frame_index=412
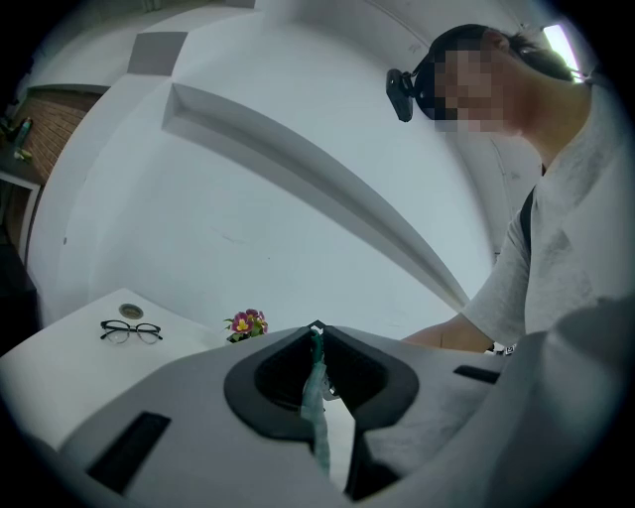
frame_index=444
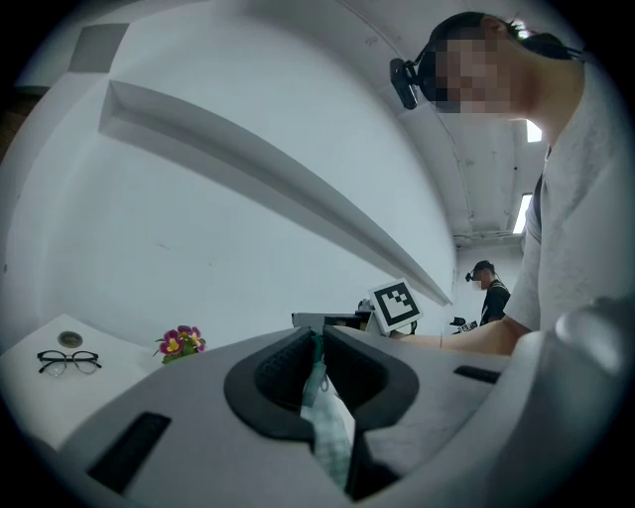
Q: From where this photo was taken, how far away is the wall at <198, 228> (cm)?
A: 44.3 centimeters
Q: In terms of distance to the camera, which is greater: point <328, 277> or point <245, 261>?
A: point <328, 277>
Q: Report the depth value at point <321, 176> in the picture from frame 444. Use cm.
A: 56.2 centimeters
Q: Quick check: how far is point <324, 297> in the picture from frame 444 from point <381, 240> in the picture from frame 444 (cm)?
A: 54.4 centimeters
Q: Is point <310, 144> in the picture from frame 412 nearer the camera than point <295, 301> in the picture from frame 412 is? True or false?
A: true
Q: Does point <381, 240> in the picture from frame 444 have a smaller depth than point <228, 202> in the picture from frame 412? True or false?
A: false
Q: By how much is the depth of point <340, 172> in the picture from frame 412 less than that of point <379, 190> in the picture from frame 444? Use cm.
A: 24.4 centimeters
